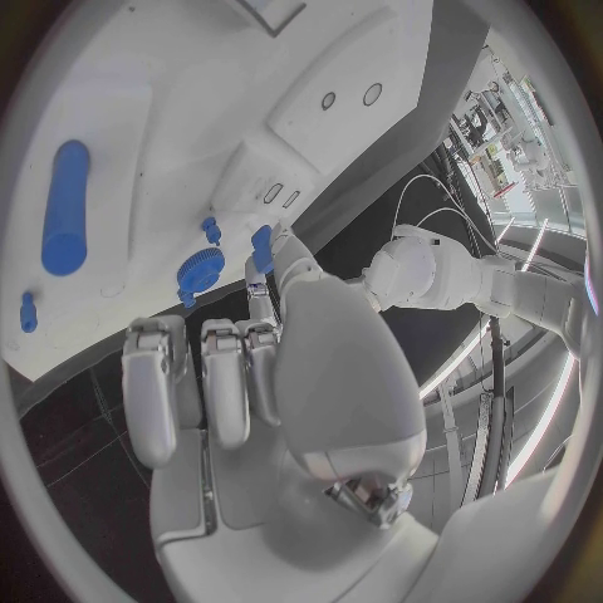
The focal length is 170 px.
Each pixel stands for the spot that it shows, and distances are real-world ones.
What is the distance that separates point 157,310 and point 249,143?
211 millimetres

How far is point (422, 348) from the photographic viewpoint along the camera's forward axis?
88.5 centimetres

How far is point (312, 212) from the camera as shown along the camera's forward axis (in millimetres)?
298

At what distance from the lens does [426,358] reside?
0.891 m

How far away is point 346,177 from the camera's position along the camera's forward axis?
0.250m

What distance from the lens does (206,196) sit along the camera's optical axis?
11.5 cm

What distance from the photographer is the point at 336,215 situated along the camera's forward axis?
0.407 m

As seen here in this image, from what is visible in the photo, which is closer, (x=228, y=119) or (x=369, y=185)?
(x=228, y=119)

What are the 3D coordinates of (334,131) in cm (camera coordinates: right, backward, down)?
(3.6, -12.3, -12.5)

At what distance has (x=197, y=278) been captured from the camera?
0.571ft

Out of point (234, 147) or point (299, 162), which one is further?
point (299, 162)

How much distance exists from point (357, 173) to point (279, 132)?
219 mm

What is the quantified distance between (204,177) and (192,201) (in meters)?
0.020

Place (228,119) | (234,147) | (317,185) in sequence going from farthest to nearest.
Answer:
(317,185), (234,147), (228,119)

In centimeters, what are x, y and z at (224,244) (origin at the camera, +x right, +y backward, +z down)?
(-8.7, -19.3, -5.6)

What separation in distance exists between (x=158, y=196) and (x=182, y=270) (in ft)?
0.304

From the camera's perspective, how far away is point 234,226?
0.178 meters

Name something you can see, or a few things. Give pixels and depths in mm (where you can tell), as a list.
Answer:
- blue toothed wheel [200, 269]: 169 mm
- blue cylinder [65, 207]
